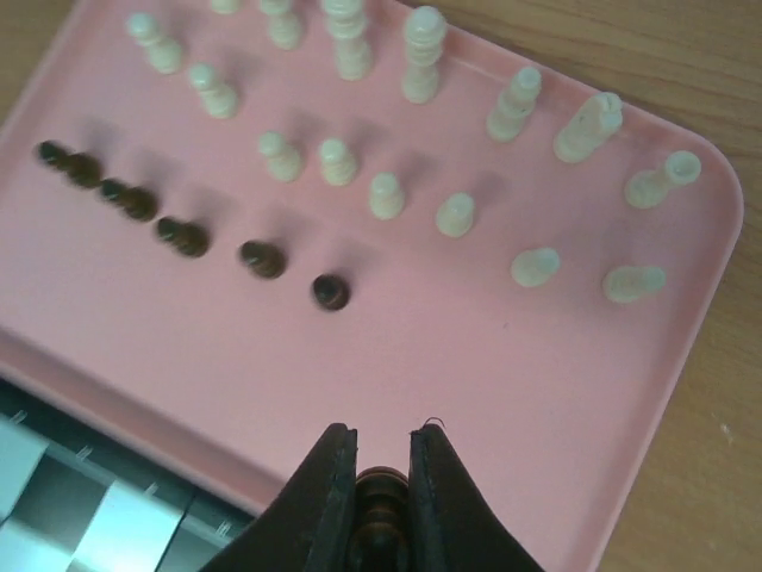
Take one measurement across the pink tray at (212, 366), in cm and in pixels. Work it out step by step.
True size: about 18.6 cm
Edges: (236, 500), (406, 102)
Apparent size = sqrt((406 - 236)^2 + (500 - 102)^2) = 433 px
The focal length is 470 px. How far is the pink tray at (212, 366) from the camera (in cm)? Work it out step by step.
Depth = focal length * true size / apparent size = 470 * 18.6 / 433 = 20.2 cm
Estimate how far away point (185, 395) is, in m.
0.202
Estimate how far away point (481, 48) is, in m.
0.205
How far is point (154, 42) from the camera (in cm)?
20.0
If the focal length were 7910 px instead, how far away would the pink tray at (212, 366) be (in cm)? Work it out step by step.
Depth = focal length * true size / apparent size = 7910 * 18.6 / 433 = 339.8 cm
